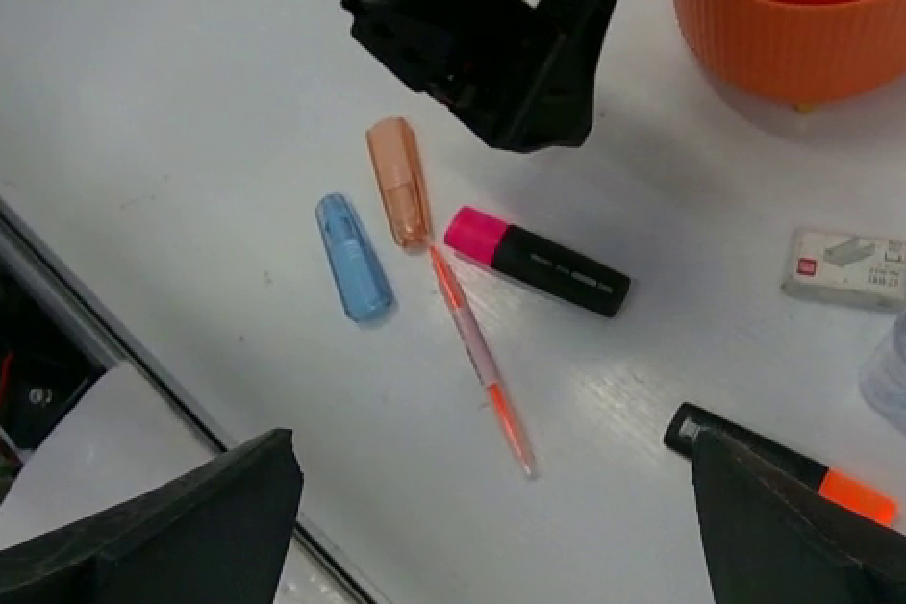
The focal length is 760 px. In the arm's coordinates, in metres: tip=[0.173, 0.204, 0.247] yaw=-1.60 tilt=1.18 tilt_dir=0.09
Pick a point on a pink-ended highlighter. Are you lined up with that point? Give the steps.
Pink-ended highlighter: pixel (487, 241)
Spot straight below the gripper: (644, 527)
Gap right in the image ≈ -0.076 m
Gap up in the image ≈ 0.151 m
Image right, in the arm's axes = (cos(yaw), sin(yaw)) = (cos(-1.60), sin(-1.60)) = (-0.029, -1.000)
Image up, in the arm's axes = (-sin(yaw), cos(yaw)) = (1.000, -0.029)
Move = gap right × image right + gap up × image up = -0.076 × (-0.029, -1.000) + 0.151 × (1.000, -0.029) = (0.153, 0.072) m
New position = tip + move = (0.173, 0.204) + (0.153, 0.072) = (0.326, 0.276) m
Length of the move = √(0.153² + 0.072²) = 0.169 m
Lined up (within 0.02 m)? 0.169 ≥ 0.02, so no
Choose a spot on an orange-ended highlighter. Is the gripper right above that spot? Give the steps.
Orange-ended highlighter: pixel (453, 291)
Spot straight below the gripper: (644, 527)
Gap right in the image ≈ -0.101 m
Gap up in the image ≈ 0.129 m
Image right, in the arm's axes = (cos(yaw), sin(yaw)) = (cos(-1.60), sin(-1.60)) = (-0.029, -1.000)
Image up, in the arm's axes = (-sin(yaw), cos(yaw)) = (1.000, -0.029)
Move = gap right × image right + gap up × image up = -0.101 × (-0.029, -1.000) + 0.129 × (1.000, -0.029) = (0.132, 0.097) m
New position = tip + move = (0.173, 0.204) + (0.132, 0.097) = (0.305, 0.301) m
Length of the move = √(0.132² + 0.097²) = 0.164 m
Lined up (within 0.02 m)? 0.164 ≥ 0.02, so no
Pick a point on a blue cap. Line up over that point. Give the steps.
Blue cap: pixel (358, 272)
Spot straight below the gripper: (644, 527)
Gap right in the image ≈ -0.154 m
Gap up in the image ≈ 0.143 m
Image right, in the arm's axes = (cos(yaw), sin(yaw)) = (cos(-1.60), sin(-1.60)) = (-0.029, -1.000)
Image up, in the arm's axes = (-sin(yaw), cos(yaw)) = (1.000, -0.029)
Move = gap right × image right + gap up × image up = -0.154 × (-0.029, -1.000) + 0.143 × (1.000, -0.029) = (0.147, 0.150) m
New position = tip + move = (0.173, 0.204) + (0.147, 0.150) = (0.320, 0.354) m
Length of the move = √(0.147² + 0.150²) = 0.210 m
Lined up before the move (within 0.02 m)? 0.210 ≥ 0.02, so no
